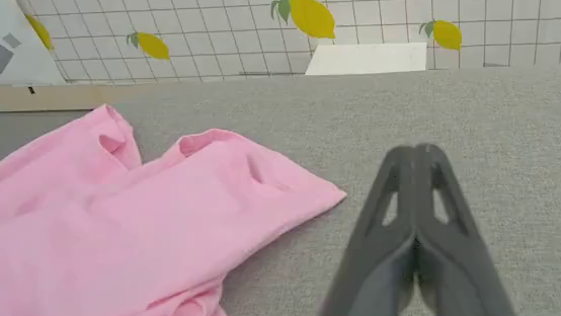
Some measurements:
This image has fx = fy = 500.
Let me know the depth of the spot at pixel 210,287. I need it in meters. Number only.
0.256
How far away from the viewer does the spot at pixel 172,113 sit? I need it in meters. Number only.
0.467
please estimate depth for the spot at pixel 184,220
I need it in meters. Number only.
0.284
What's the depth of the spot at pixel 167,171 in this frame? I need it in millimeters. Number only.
324
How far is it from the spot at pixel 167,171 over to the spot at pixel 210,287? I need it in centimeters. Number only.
9.4
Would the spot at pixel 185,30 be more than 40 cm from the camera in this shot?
yes
